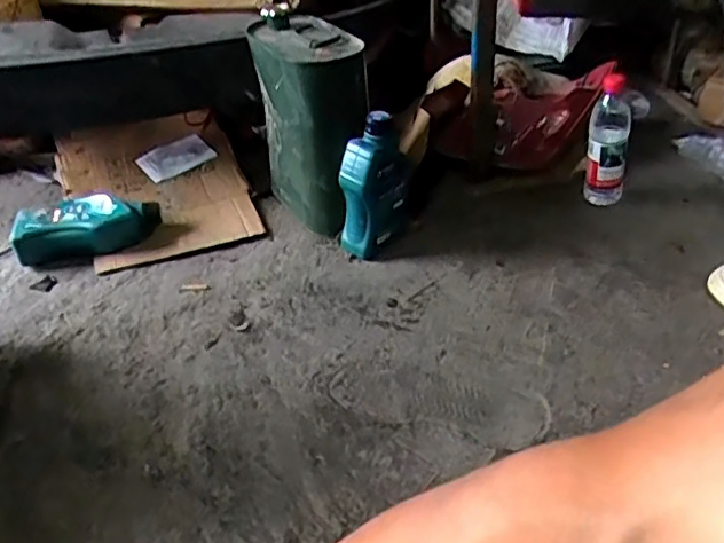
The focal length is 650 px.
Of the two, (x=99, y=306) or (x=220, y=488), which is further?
(x=99, y=306)

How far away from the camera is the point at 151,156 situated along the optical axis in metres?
1.295

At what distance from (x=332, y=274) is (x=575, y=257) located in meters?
0.393

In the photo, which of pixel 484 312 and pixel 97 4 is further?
pixel 97 4

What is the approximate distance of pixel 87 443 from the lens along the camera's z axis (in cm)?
76.4

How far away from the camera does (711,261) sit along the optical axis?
103.6 centimetres

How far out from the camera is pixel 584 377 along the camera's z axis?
2.731 feet

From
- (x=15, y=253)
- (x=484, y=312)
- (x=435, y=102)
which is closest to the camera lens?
(x=484, y=312)

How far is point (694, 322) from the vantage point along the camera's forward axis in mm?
919

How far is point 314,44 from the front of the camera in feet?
3.367

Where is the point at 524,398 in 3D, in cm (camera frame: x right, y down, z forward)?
(20.2, 15.7, 81.3)

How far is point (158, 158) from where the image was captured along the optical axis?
1296mm

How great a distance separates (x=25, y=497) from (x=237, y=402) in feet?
0.818

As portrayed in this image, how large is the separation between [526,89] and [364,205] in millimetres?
522

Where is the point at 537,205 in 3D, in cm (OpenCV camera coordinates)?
(32.4, -12.1, 120.5)

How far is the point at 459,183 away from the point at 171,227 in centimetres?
51.4

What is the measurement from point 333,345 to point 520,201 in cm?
51.3

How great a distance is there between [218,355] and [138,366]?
0.107 meters

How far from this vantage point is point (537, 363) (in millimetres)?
859

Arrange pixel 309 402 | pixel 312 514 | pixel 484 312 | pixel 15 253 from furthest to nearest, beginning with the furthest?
1. pixel 15 253
2. pixel 484 312
3. pixel 309 402
4. pixel 312 514

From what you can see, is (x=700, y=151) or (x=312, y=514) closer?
(x=312, y=514)

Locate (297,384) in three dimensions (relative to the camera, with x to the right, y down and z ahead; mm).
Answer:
(-83, 145, 841)

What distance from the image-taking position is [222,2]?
1354mm
